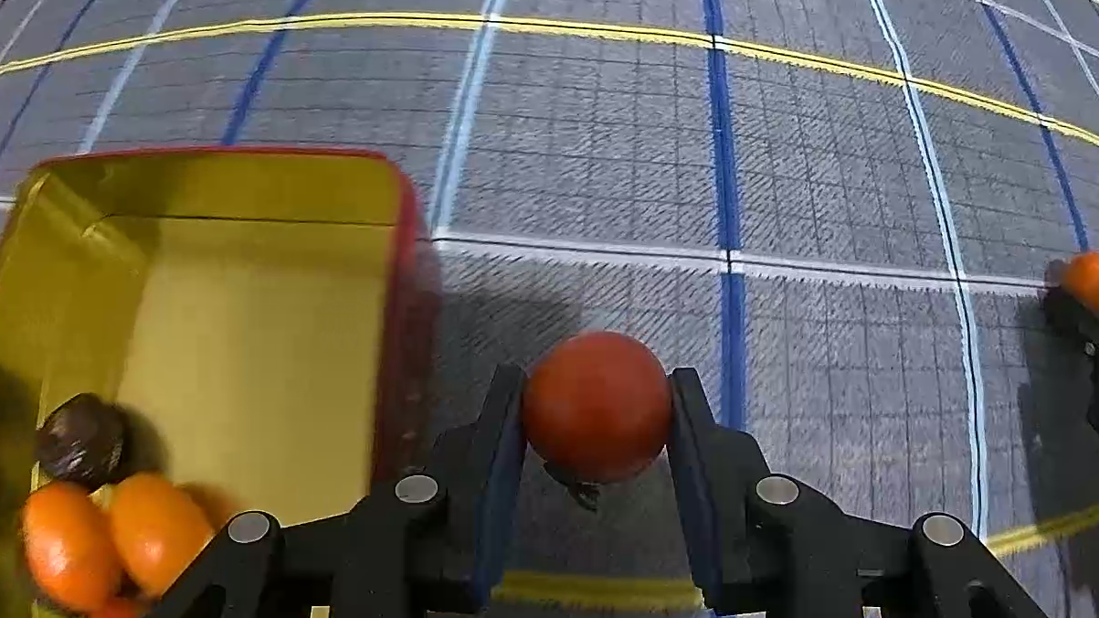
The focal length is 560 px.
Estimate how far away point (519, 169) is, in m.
0.204
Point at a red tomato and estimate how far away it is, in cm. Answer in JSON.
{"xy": [596, 419], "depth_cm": 9.9}
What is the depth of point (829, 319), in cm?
18.5
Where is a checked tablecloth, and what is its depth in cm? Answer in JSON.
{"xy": [591, 129], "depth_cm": 21.5}
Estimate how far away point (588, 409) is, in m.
0.099
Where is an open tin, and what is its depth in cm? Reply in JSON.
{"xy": [407, 258], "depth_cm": 13.9}
